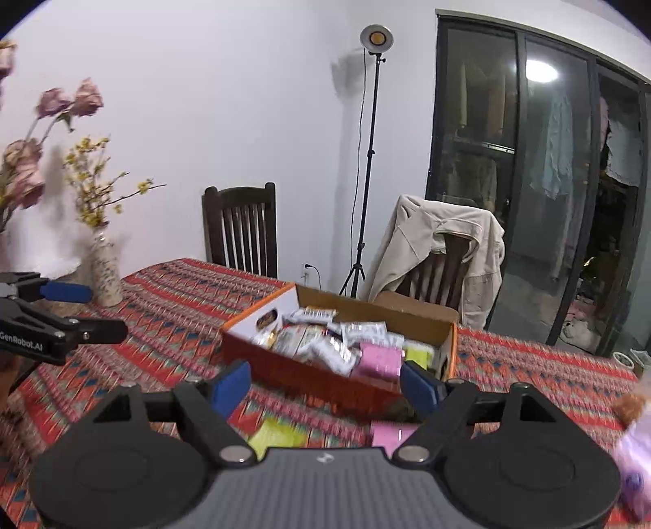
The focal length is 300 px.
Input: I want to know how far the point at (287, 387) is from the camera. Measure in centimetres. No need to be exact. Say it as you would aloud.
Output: forty centimetres
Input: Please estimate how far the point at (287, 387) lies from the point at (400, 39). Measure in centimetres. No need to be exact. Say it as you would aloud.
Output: two hundred seven centimetres
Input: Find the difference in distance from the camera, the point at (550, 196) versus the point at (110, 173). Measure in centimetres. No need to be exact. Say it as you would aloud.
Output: one hundred fifteen centimetres
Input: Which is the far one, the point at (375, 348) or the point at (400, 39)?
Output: the point at (400, 39)
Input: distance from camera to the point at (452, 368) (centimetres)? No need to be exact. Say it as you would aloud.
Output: thirty-seven centimetres
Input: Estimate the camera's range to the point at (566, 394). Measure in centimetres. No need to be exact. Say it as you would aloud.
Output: forty centimetres
